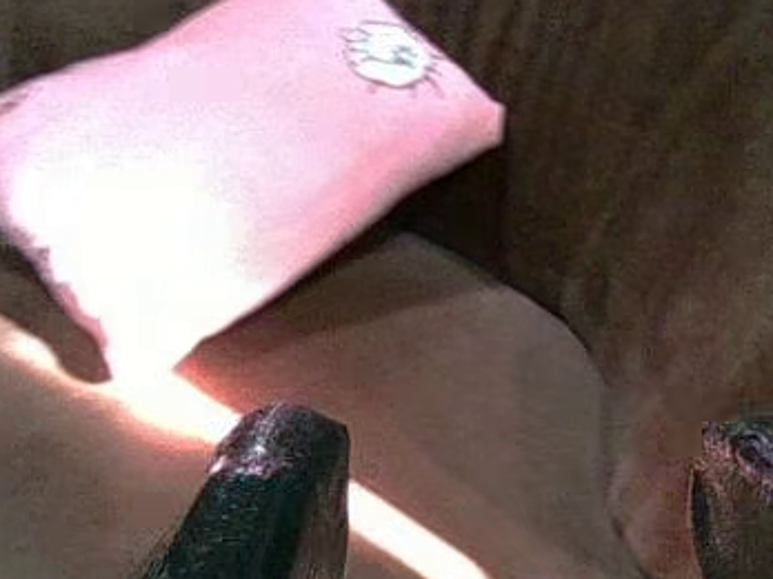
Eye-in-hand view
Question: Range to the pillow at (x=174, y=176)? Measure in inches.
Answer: 24.6

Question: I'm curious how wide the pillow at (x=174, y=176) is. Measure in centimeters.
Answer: 22.5

